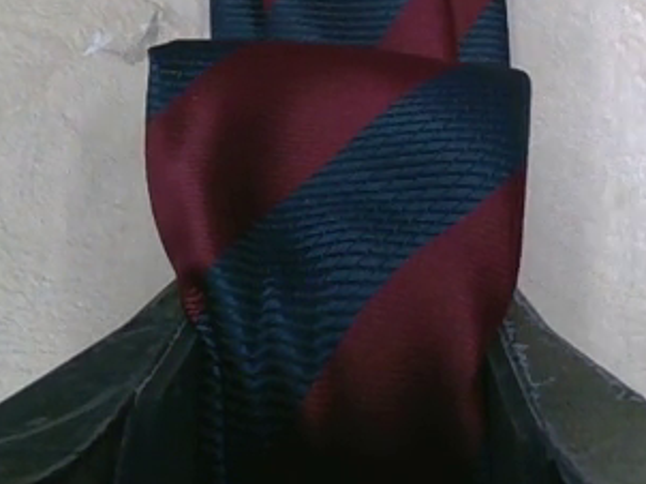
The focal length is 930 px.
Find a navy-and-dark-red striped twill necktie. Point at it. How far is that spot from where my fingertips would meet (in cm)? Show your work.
Where the fingertips would meet: at (357, 270), depth ≈ 14.8 cm
Navy-and-dark-red striped twill necktie: at (336, 118), depth ≈ 11.8 cm
Forward = object depth - fingertip depth = 11.8 - 14.8 = -3.0 cm
Right of the fingertips ≈ -0.1 cm
Down from the fingertips ≈ -2.4 cm
Straight-line distance = √(forward² + right² + down²) = √((-3.0)² + (-0.1)² + (-2.4)²) = 3.8 cm
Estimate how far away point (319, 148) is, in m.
0.117
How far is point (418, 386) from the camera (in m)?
0.090
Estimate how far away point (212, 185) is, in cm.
11.5
